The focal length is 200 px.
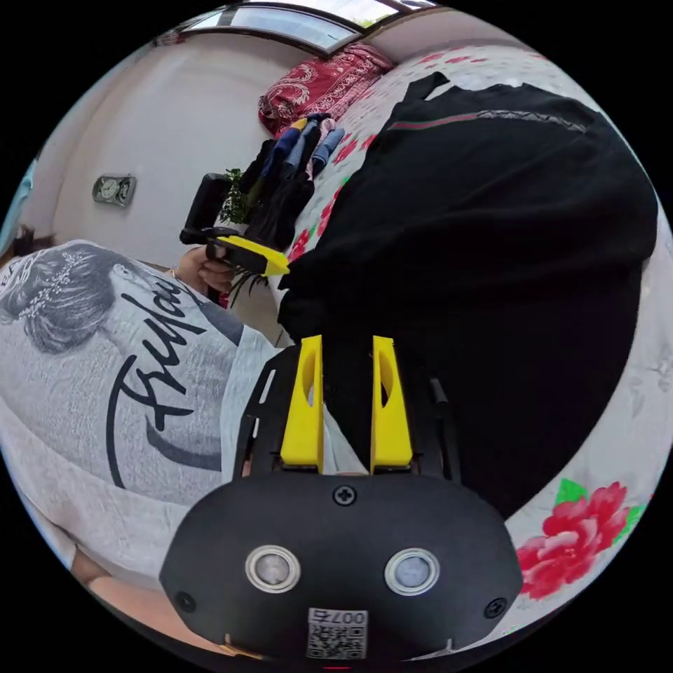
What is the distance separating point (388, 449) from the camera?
0.199 feet

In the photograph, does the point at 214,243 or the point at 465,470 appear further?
the point at 214,243

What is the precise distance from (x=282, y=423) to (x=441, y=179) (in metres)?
0.292

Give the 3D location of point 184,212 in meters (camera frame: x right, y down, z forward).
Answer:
(-1.165, -1.018, 1.070)

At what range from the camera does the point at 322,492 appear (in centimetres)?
4.4

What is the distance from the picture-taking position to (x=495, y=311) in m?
0.124

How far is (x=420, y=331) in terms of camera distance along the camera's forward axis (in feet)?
0.565

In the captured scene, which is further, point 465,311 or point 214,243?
point 214,243

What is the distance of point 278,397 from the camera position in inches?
3.18

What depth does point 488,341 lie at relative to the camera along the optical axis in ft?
0.416

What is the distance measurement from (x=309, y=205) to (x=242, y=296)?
51.49 inches

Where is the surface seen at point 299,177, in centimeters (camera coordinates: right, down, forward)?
(-11.6, -56.4, 52.8)

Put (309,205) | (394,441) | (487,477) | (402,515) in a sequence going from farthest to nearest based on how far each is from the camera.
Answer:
(309,205) → (487,477) → (394,441) → (402,515)

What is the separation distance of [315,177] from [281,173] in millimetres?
140

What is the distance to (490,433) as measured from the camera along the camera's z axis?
11.1 cm

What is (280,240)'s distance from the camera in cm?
58.4

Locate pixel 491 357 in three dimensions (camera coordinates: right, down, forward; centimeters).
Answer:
(12.1, 1.1, 12.3)

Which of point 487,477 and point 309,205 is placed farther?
point 309,205

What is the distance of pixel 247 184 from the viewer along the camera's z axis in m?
0.743

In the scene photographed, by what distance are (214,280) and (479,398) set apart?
33.2cm

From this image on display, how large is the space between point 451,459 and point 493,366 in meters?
0.105

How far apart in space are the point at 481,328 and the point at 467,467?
112mm

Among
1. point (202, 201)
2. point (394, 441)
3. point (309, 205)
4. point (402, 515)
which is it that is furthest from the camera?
point (309, 205)
